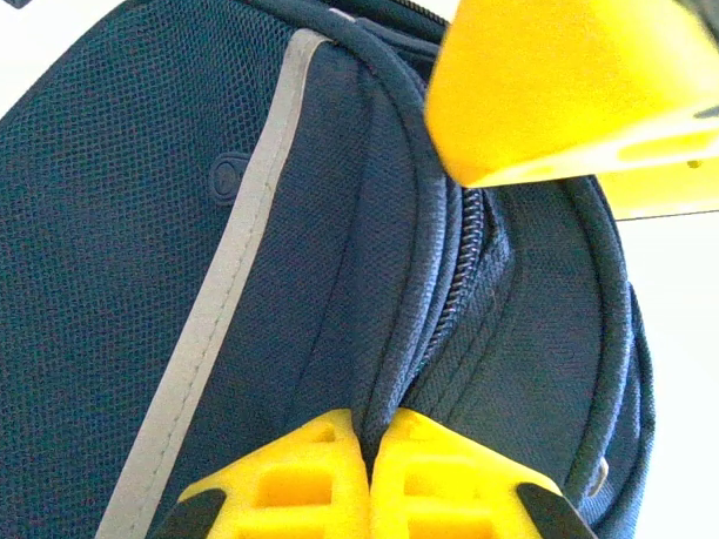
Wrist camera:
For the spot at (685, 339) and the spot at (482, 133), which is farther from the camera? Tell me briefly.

Looks like the spot at (685, 339).

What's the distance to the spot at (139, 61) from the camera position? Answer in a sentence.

It's roughly 0.105 metres from the lens.

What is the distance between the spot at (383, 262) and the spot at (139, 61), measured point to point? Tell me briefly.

Approximately 0.076 metres.

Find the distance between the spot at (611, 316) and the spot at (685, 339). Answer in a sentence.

My estimate is 0.210 metres.

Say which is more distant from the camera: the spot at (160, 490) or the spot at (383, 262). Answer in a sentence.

That would be the spot at (160, 490).

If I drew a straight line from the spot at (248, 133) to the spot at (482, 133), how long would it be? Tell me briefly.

About 0.053 metres apart.

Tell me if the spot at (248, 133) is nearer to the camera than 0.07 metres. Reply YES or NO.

NO

